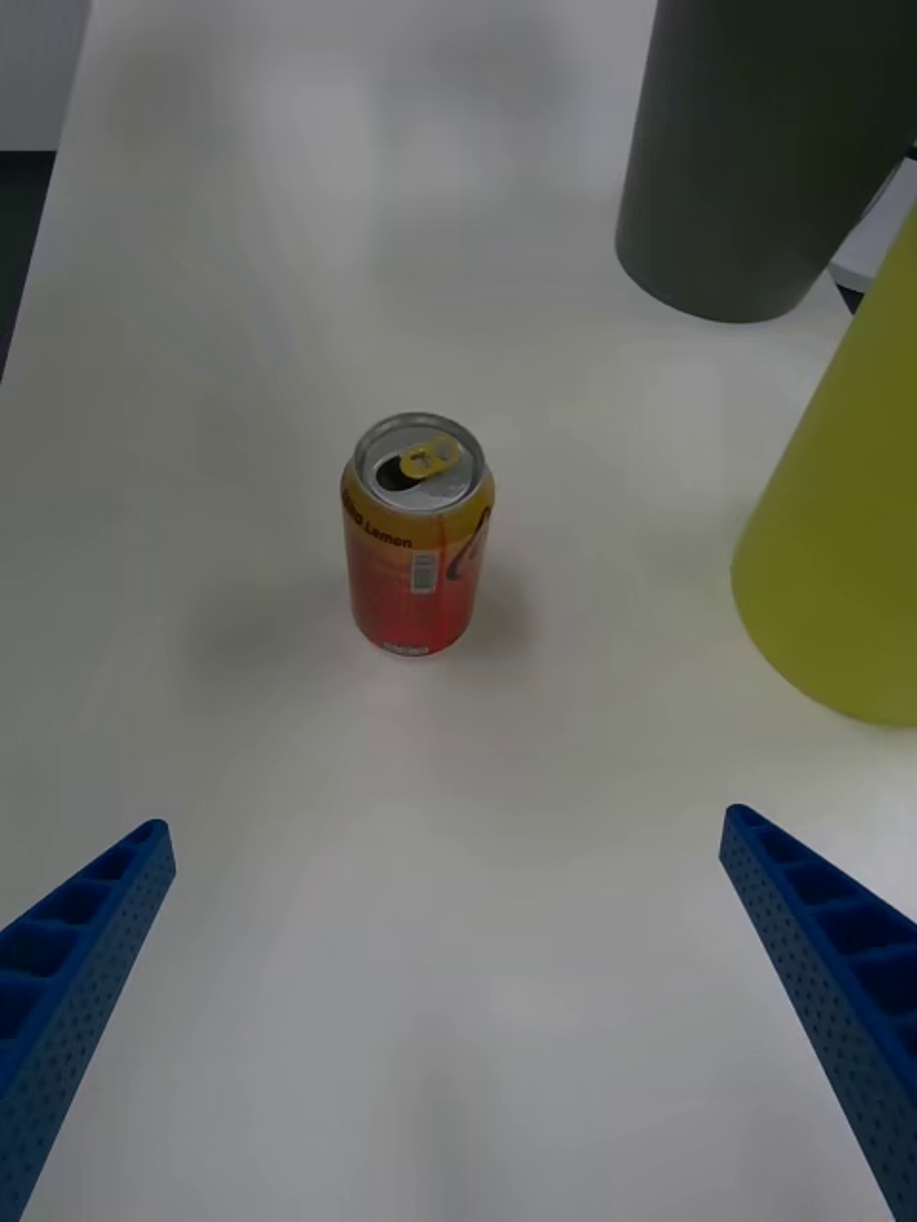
100 mm of clearance, enough for the can? Write 1 for yes and 0 for no.
1

Compute the depth of the green bin in camera coordinates.
Around 334 mm.

Say how far the can at [419, 537] is from the green bin at [841, 537].
Estimated: 190 mm.

